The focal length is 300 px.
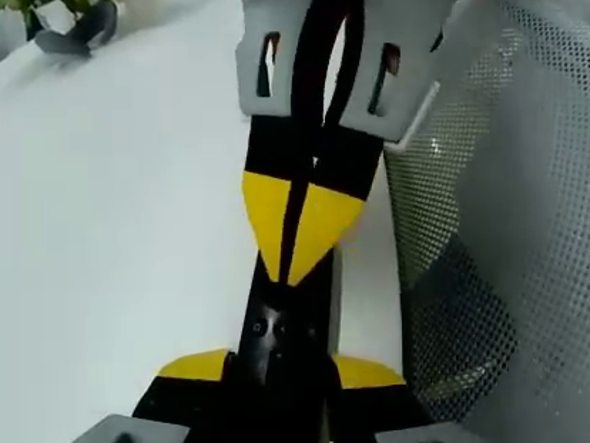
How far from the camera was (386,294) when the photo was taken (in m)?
0.148

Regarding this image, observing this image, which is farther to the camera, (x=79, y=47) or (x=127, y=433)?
(x=79, y=47)

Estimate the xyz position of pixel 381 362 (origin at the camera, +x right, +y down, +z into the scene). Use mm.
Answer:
(40, 66, 126)

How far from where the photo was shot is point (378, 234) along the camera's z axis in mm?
170

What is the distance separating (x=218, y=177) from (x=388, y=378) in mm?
160

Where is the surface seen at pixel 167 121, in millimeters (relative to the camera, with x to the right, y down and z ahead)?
(-112, -87, 237)

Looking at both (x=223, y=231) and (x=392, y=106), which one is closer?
(x=392, y=106)

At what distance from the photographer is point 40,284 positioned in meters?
0.138

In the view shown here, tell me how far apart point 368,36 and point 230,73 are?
249mm

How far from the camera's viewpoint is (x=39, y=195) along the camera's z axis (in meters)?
0.181

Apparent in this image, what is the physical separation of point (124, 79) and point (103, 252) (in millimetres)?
259

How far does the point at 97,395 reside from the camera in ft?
0.351

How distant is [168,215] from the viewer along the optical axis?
0.175 meters

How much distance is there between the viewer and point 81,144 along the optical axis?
8.62 inches

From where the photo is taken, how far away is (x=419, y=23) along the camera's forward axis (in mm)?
77

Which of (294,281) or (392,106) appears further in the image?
(294,281)

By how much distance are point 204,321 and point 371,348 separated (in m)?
0.081

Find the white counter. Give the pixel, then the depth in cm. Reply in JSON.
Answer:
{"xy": [56, 237], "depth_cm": 16.0}
